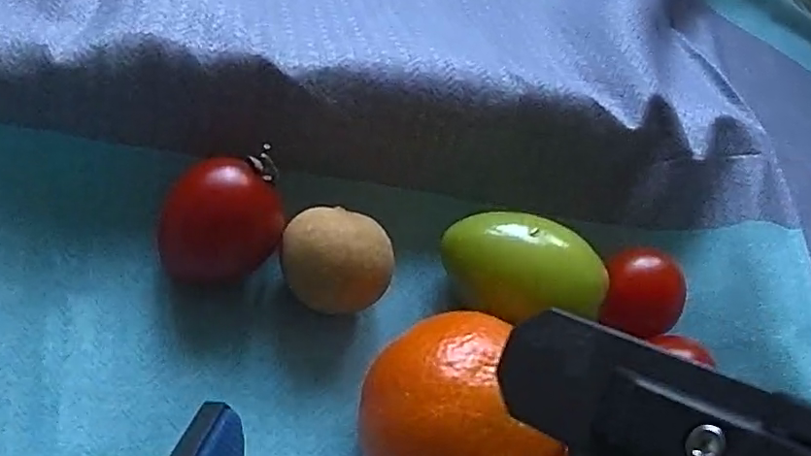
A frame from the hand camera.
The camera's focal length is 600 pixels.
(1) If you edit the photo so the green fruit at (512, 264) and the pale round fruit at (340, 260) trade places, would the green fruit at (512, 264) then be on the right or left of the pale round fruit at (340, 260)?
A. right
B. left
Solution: B
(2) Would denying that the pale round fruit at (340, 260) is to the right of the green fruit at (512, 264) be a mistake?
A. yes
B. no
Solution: B
